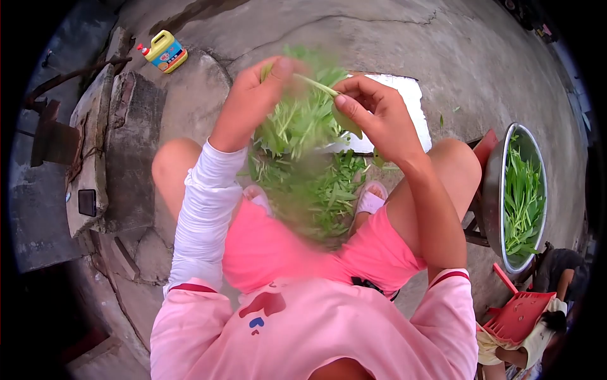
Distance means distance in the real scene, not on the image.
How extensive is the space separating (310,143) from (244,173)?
28.0 centimetres

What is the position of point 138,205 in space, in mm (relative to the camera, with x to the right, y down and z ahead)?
(-614, 52, 519)

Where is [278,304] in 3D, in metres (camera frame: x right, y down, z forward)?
(-0.036, 0.158, 0.235)

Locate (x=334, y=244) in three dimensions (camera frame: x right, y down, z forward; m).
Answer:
(0.104, 0.188, 0.664)

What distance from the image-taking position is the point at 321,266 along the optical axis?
1.286 ft

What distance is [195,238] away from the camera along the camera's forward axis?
22.7 cm

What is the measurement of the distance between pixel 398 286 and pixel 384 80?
678mm

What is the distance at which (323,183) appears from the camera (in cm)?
61.3

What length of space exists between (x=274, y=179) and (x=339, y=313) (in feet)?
1.584

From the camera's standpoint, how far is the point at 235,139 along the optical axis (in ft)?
0.625

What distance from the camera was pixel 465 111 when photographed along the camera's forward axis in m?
0.591

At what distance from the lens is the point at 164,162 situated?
250 mm

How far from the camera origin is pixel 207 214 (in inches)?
8.65

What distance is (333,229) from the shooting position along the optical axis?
2.119 ft

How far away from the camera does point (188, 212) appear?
22.1 centimetres
